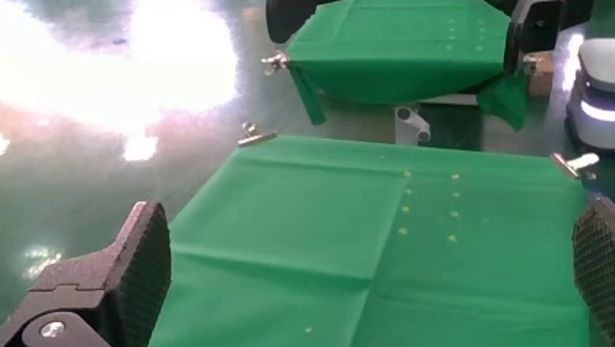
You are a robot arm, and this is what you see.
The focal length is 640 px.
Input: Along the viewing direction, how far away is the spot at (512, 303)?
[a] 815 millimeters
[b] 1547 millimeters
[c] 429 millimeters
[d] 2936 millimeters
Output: a
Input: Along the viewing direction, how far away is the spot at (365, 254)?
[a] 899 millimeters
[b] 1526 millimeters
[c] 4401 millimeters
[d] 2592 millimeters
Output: a
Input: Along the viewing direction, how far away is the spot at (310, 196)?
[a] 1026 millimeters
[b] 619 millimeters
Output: a
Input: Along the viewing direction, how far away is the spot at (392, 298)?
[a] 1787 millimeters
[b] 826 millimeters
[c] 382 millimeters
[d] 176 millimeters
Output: b
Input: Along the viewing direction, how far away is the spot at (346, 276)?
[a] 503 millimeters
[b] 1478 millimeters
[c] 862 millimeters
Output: c
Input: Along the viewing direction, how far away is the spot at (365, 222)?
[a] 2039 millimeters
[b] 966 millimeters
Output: b
